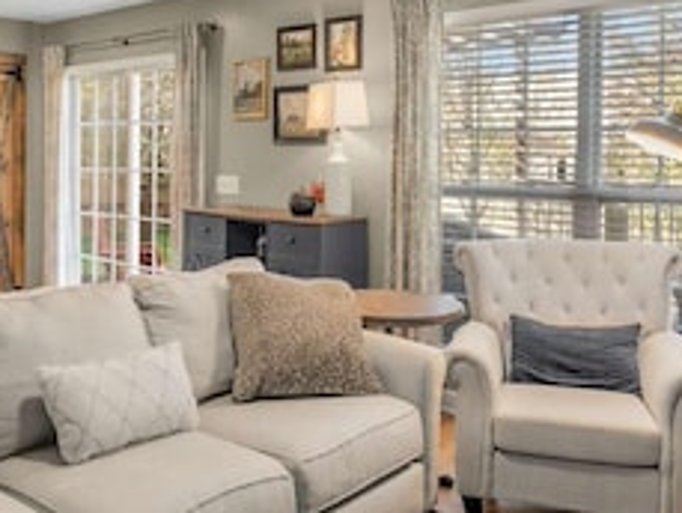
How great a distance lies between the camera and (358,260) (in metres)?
4.57

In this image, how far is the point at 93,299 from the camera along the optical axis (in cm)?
258

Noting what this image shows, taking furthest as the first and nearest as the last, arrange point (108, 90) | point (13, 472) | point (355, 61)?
point (108, 90) > point (355, 61) > point (13, 472)

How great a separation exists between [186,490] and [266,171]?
10.7ft

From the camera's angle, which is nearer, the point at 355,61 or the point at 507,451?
the point at 507,451

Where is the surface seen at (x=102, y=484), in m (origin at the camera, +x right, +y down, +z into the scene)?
(-0.60, 0.56, 2.09)

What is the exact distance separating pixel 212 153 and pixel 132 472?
3.53 metres

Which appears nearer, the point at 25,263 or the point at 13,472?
the point at 13,472

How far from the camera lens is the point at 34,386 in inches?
90.7

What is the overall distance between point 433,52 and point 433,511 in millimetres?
2252

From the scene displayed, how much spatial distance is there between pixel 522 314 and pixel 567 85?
46.8 inches

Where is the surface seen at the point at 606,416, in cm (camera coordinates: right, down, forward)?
(87, 52, 293)

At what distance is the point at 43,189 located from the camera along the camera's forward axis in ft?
21.7

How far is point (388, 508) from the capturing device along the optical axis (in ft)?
8.92

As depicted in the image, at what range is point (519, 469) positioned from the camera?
118 inches

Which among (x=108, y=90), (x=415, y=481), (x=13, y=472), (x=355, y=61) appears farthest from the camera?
(x=108, y=90)

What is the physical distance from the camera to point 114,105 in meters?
6.26

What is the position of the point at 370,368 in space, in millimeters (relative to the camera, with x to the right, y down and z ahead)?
(88, 372, 2936)

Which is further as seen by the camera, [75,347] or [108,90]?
[108,90]

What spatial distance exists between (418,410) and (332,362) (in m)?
0.33

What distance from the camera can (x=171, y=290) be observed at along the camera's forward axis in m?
2.83

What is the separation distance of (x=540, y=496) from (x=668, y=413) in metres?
0.51

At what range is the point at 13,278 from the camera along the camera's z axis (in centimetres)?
684
